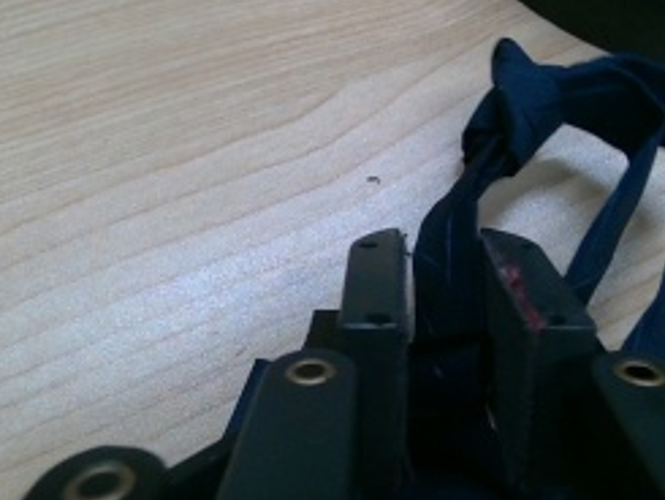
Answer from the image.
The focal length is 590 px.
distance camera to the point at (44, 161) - 14 cm
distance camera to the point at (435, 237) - 10 cm
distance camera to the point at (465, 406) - 9 cm
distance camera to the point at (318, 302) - 12 cm
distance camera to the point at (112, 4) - 16 cm
